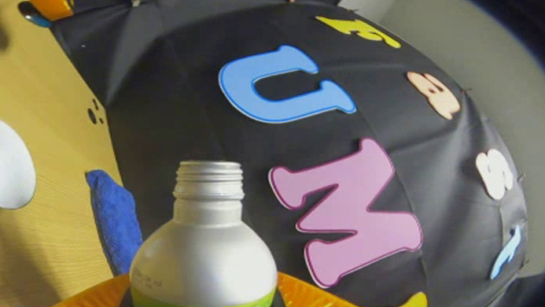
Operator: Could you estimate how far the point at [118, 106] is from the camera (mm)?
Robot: Its depth is about 574 mm.
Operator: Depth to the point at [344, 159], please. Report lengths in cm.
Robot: Close to 61.1 cm.
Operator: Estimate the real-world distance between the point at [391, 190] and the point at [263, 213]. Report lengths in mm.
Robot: Best guess: 339 mm.
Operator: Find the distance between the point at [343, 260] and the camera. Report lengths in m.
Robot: I'd say 0.517 m.
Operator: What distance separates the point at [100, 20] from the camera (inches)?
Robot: Estimated at 18.5 in.
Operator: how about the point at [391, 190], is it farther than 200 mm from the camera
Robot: Yep
